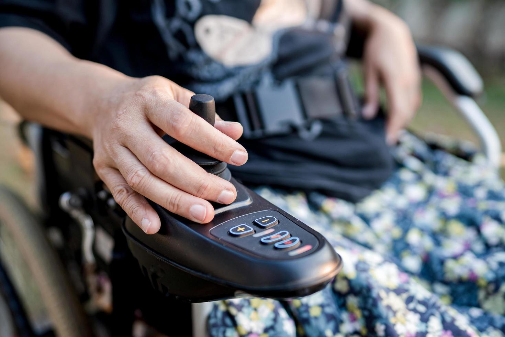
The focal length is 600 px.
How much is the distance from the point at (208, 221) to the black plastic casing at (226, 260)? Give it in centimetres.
4.0 centimeters
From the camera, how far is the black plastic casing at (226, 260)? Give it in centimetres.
42.1 centimeters
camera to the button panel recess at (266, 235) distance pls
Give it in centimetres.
43.5 centimeters
